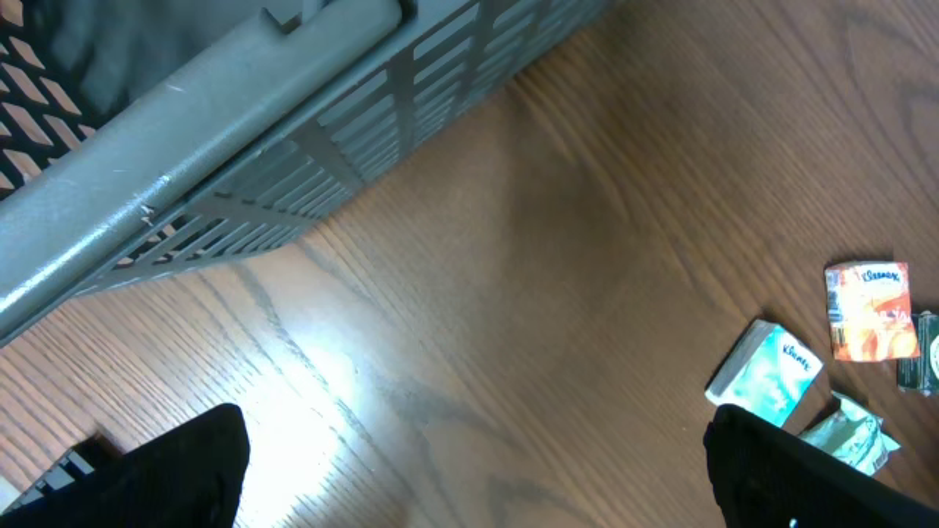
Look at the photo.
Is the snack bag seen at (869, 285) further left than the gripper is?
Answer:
No
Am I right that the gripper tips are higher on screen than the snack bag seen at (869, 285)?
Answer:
No
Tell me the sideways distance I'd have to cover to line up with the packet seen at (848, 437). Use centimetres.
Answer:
Right 29.8 centimetres
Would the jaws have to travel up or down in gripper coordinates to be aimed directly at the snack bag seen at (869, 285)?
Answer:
Down
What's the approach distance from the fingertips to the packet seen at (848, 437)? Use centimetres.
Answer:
20.5 centimetres
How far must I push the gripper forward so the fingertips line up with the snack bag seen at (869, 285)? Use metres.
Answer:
0.241 metres
